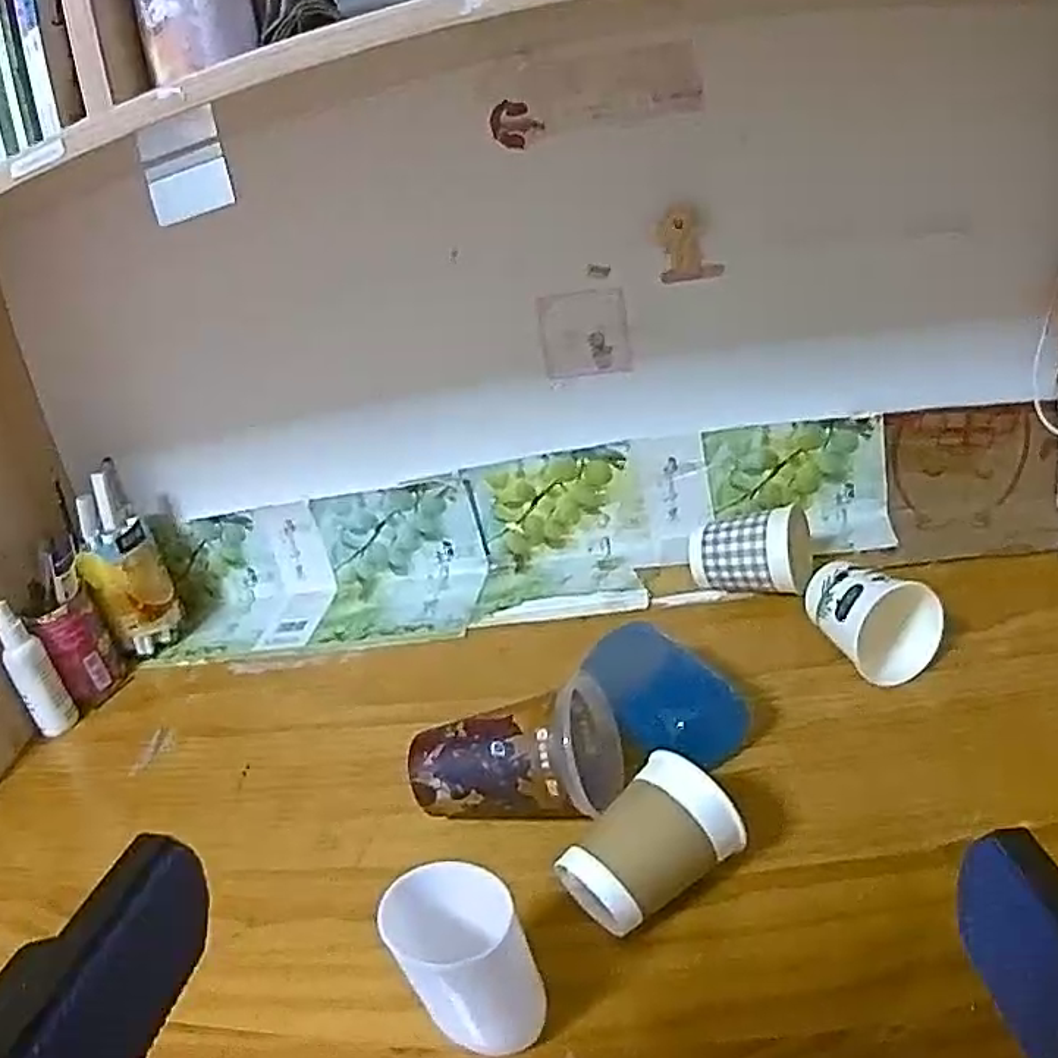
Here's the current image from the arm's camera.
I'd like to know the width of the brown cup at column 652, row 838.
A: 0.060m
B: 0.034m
A

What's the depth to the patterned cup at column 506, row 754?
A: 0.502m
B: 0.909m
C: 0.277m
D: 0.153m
A

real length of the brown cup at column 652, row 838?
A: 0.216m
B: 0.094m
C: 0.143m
B

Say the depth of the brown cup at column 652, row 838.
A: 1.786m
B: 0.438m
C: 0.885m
B

